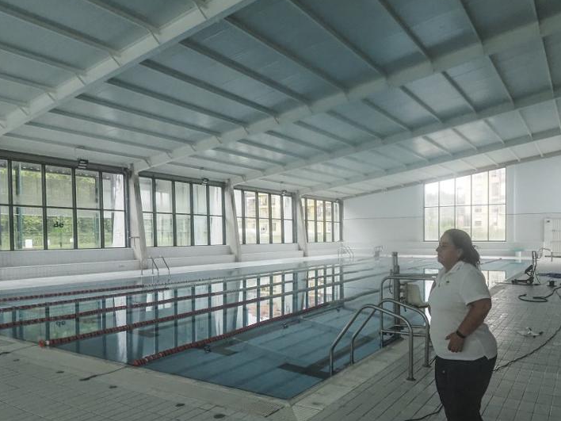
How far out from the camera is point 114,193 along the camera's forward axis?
63.9 ft

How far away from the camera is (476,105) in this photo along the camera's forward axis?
13.9 meters

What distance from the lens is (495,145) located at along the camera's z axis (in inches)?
750

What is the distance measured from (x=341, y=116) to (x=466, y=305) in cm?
1302

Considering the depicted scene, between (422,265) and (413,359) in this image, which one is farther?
(422,265)

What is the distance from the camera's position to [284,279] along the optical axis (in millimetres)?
14714

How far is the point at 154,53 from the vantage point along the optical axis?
30.5 feet

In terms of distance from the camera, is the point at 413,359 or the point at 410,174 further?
the point at 410,174

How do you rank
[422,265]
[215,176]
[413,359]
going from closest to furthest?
[413,359]
[422,265]
[215,176]

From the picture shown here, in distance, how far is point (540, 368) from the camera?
3798 mm

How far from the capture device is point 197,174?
2177 cm

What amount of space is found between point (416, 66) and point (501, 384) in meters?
8.96

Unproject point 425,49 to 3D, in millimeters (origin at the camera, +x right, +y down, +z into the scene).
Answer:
(3482, -3795, 10074)

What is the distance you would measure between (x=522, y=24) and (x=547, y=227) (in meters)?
16.7

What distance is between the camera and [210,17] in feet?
26.5

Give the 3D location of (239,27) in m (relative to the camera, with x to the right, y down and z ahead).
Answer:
(-0.69, -3.50, 8.98)

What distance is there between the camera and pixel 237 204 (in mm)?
24631

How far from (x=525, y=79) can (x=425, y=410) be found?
40.0ft

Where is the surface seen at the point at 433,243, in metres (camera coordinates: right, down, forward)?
(9.83, 2.14, 26.26)

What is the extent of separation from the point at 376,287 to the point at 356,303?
277 cm

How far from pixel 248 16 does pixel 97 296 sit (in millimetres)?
7734

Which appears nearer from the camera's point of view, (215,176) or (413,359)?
(413,359)

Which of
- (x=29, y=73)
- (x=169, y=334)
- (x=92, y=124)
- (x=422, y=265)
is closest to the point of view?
(x=169, y=334)
